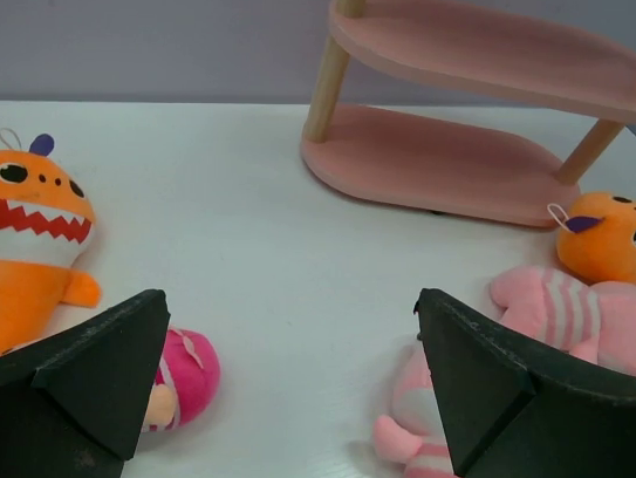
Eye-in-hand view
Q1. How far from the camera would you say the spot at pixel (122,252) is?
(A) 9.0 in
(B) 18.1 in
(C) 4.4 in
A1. B

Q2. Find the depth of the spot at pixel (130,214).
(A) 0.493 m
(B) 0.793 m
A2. A

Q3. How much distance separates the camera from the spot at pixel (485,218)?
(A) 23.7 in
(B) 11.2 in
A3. A

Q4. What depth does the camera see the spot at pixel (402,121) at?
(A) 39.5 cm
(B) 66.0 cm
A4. B

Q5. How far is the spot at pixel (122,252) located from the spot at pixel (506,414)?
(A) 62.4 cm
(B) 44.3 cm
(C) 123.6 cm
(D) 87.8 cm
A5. B

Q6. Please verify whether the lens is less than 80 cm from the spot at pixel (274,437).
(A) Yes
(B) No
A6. A

